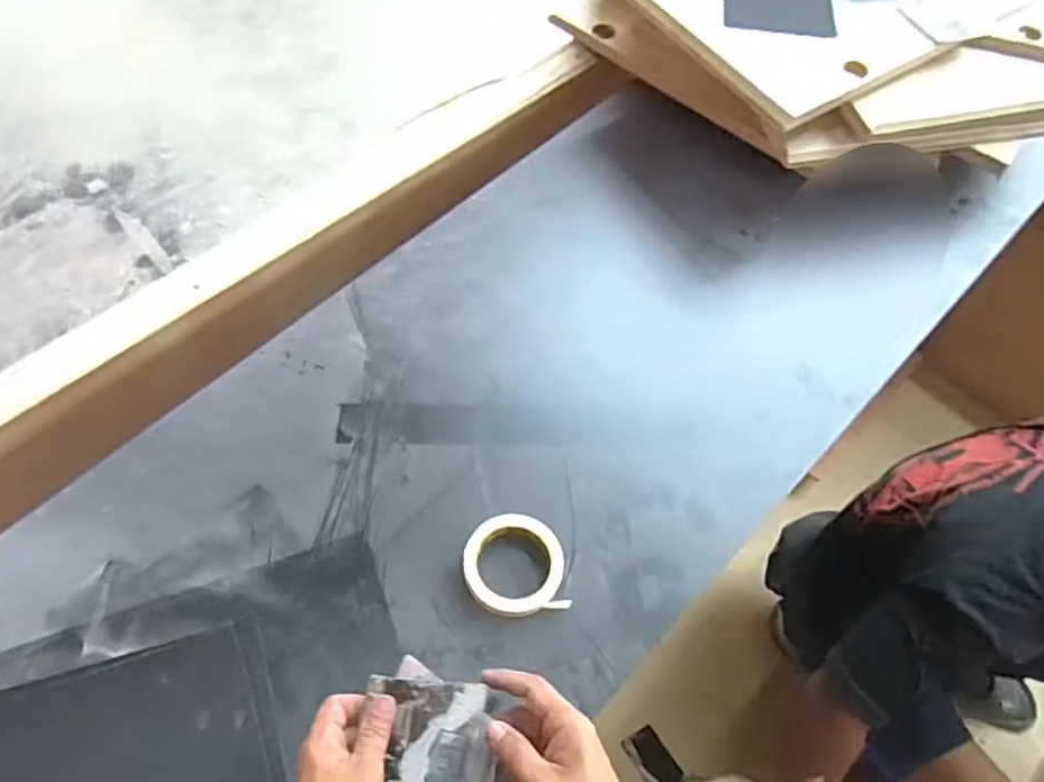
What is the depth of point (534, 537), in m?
0.711
